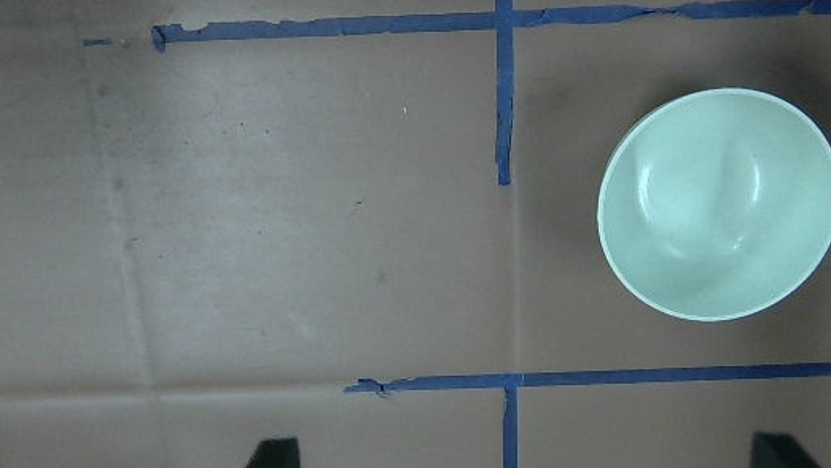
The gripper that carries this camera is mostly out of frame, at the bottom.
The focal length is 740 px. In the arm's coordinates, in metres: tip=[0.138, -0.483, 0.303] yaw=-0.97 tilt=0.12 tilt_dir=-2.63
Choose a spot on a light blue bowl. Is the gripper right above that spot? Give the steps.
Light blue bowl: pixel (720, 201)
Going straight down, the gripper lands at: (492, 174)
Gap right in the image ≈ 0.142 m
Gap up in the image ≈ -0.018 m
Image right, in the arm's axes = (cos(yaw), sin(yaw)) = (cos(-0.97), sin(-0.97)) = (0.565, -0.825)
Image up, in the arm's axes = (-sin(yaw), cos(yaw)) = (0.825, 0.565)
Move = gap right × image right + gap up × image up = 0.142 × (0.565, -0.825) + (-0.018) × (0.825, 0.565) = (0.065, -0.127) m
Target = tip + move = (0.138, -0.483) + (0.065, -0.127) = (0.203, -0.610) m
Length of the move = √(0.065² + (-0.127)²) = 0.143 m
Lined up (within 0.02 m)? 0.143 ≥ 0.02, so no
